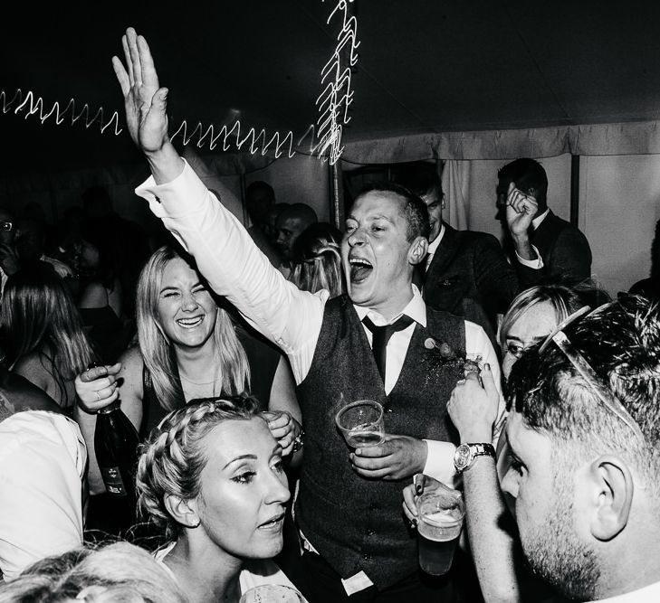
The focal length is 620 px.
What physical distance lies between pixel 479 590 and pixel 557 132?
4905mm

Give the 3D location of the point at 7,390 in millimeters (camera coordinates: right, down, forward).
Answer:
(-834, 229, 1606)

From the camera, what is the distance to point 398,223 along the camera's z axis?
2242mm

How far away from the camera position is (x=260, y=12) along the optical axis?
16.0ft

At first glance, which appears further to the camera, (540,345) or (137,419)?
(137,419)

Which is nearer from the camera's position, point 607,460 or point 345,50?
point 607,460

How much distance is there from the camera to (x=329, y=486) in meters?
2.06

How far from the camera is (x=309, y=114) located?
642 cm

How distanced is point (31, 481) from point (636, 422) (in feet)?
3.97

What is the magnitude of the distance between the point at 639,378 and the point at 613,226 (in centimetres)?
591

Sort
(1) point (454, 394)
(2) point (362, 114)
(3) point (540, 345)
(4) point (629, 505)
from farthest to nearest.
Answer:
(2) point (362, 114) → (1) point (454, 394) → (3) point (540, 345) → (4) point (629, 505)

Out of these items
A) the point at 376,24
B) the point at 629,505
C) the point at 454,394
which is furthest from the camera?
the point at 376,24

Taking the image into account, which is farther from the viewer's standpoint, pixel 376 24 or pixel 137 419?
pixel 376 24

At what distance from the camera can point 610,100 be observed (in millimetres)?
5328

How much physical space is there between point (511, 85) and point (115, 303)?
3.70m

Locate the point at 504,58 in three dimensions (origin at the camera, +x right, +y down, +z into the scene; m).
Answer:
(1.36, -1.90, 4.84)

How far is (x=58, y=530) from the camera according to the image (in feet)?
4.40

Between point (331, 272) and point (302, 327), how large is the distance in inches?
38.6

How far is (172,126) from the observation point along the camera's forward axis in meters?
6.94

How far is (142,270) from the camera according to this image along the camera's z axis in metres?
2.42

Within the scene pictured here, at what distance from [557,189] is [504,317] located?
4.93m

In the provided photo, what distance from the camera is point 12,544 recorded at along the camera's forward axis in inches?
51.5

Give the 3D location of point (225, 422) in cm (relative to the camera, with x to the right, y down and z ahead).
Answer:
(-29, 34, 175)
